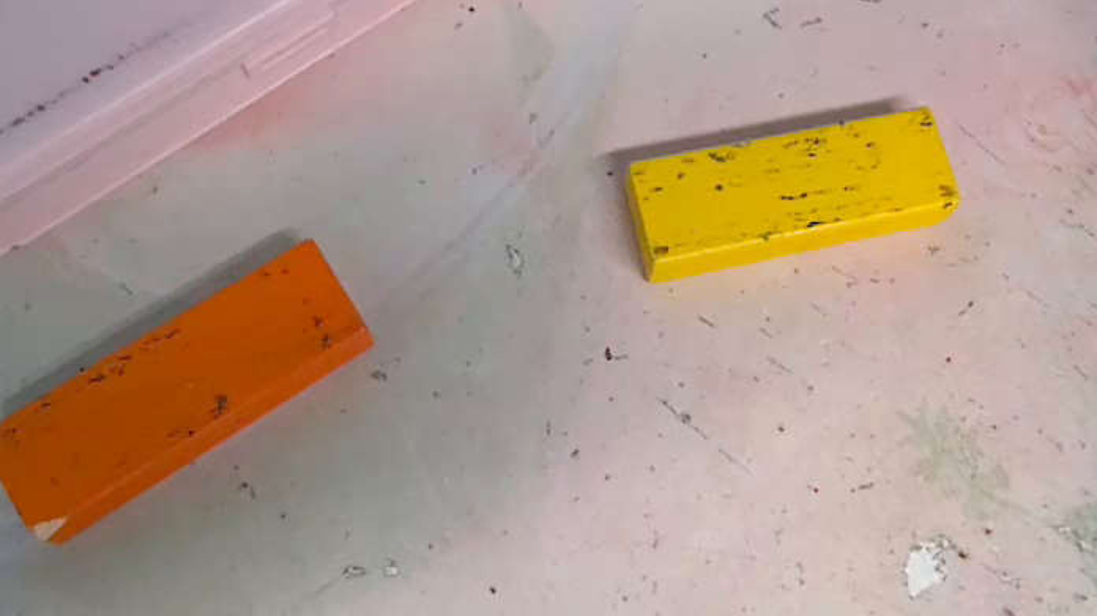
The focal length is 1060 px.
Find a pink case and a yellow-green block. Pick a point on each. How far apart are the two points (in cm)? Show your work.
Pink case: pixel (49, 3), depth ≈ 26.4 cm
Yellow-green block: pixel (817, 188), depth ≈ 29.2 cm
Gap across the image ≈ 19.9 cm
Depth gap = 29.2 - 26.4 = 2.8 cm
Straight-line distance = √(gap across the image² + depth gap²) = √(19.9² + 2.8²) = 20.1 cm
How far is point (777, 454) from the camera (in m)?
0.284
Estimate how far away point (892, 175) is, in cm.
29.4
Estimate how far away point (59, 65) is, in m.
0.260
